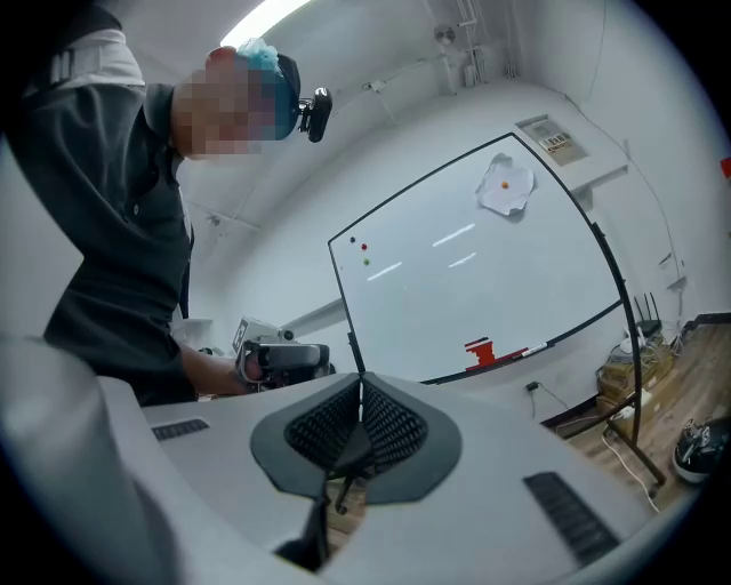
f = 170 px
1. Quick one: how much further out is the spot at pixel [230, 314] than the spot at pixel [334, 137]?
116 cm
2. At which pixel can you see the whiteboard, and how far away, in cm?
[480, 269], 62 cm
